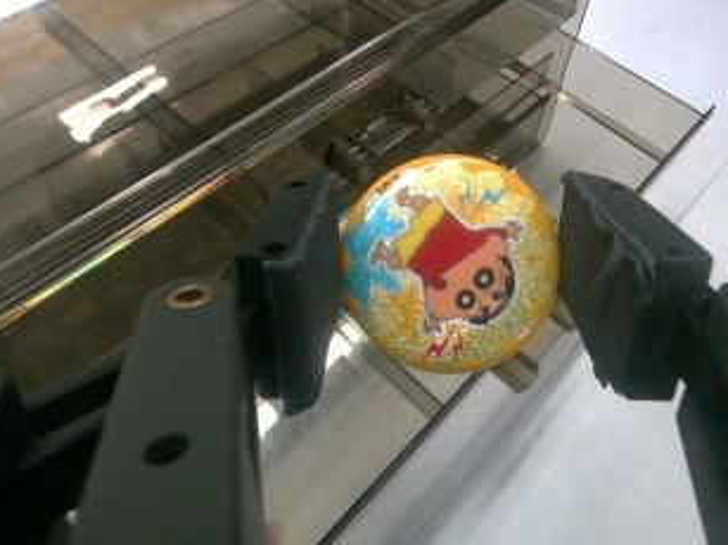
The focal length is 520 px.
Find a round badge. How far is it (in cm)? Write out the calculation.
Pixel: (446, 235)
Endpoints: (345, 263), (558, 263)
Apparent span = 558 − 345 = 213 px
True span ≈ 4.4 cm
Distance from the camera = focal length × true span ÷ apparent span = 520 × 4.4 ÷ 213 = 10.7 cm
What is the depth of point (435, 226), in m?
0.101
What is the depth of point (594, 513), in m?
0.168
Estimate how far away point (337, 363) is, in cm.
19.2
